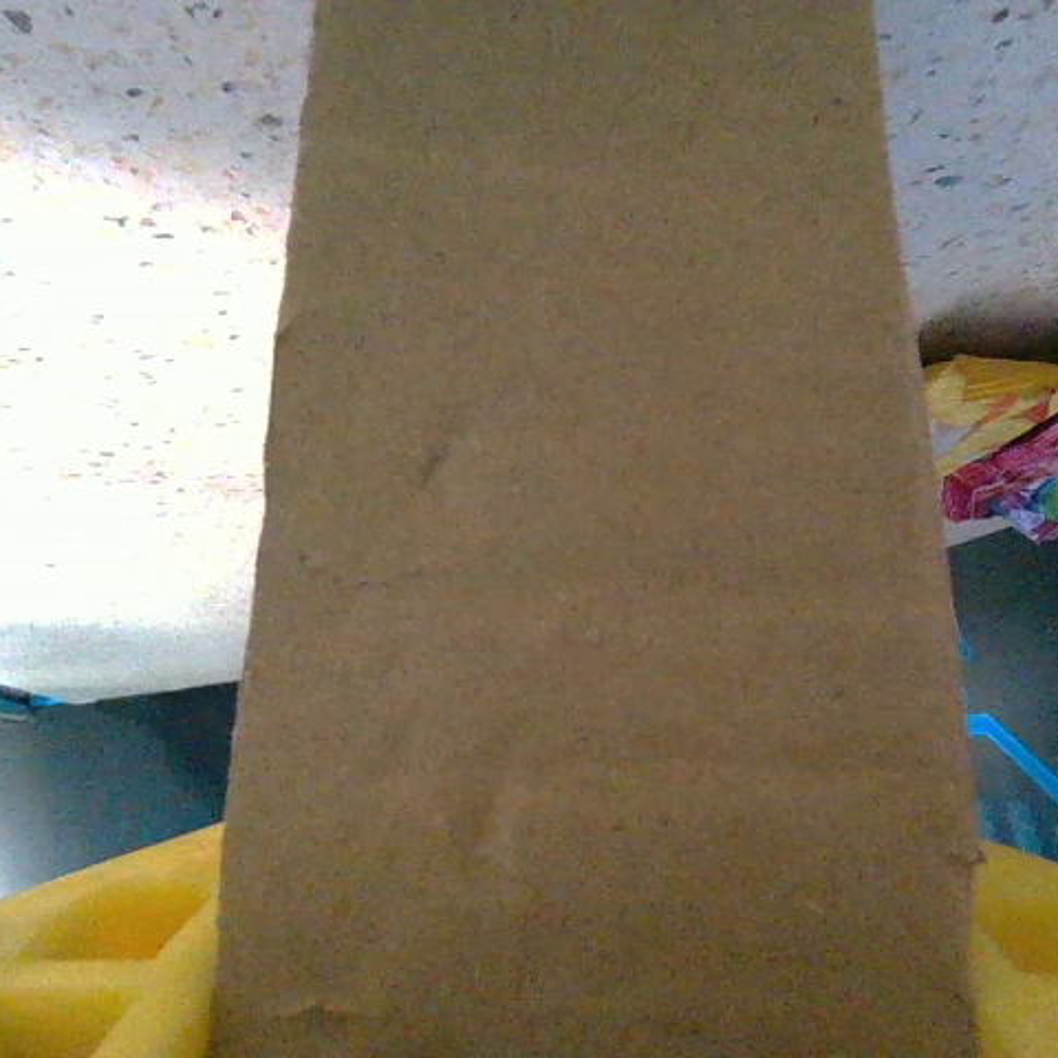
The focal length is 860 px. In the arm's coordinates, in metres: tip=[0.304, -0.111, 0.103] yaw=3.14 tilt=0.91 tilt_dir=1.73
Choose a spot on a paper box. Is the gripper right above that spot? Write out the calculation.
Paper box: at (591, 530)
Where the gripper would land: (446, 82)
Gap right in the picture: about 0.006 m
Gap up in the picture: about 0.038 m, ignoring height (the point only appears below the landing spot because of the viewpoint)
Picture right, in the arm's axes = (cos(yaw), sin(yaw)) = (cos(3.14), sin(3.14)) = (-1.000, 0.002)
Picture up, in the arm's axes = (-sin(yaw), cos(yaw)) = (-0.002, -1.000)
Move = gap right * picture right + gap up * picture up = 0.006 * (-1.000, 0.002) + 0.038 * (-0.002, -1.000) = (-0.006, -0.038) m
New position = tip + move = (0.304, -0.111) + (-0.006, -0.038) = (0.298, -0.149) m
Distance to move = sqrt((-0.006)^2 + (-0.038)^2) = 0.038 m
Lined up (within 0.02 m)? 0.038 >= 0.02, so no
